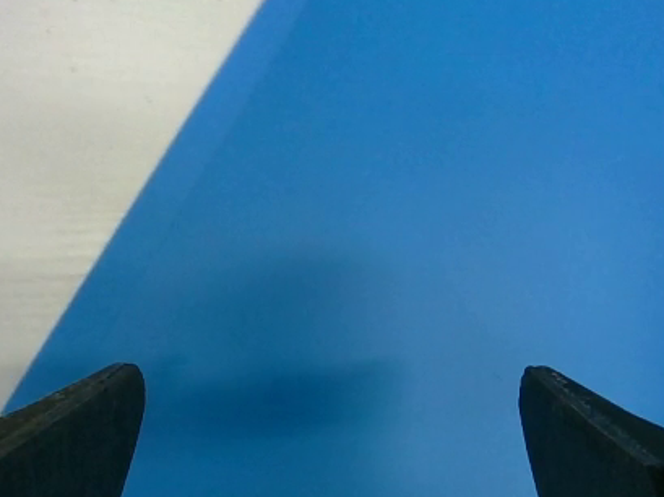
How far does the camera sit from point [541, 257]?
225 millimeters.
farther from camera: point [526, 382] than point [463, 146]?
No.
depth of point [34, 335]
193 millimeters.
Based on this photo, what's the distance between point [541, 257] and point [517, 21]?
84 millimeters.
How far off is point [622, 463] from whoever took this picture?
90 millimeters.
Estimate the distance that separates point [526, 382] and point [226, 208].
109 millimeters.
camera to point [517, 21] distance pls
231 millimeters.
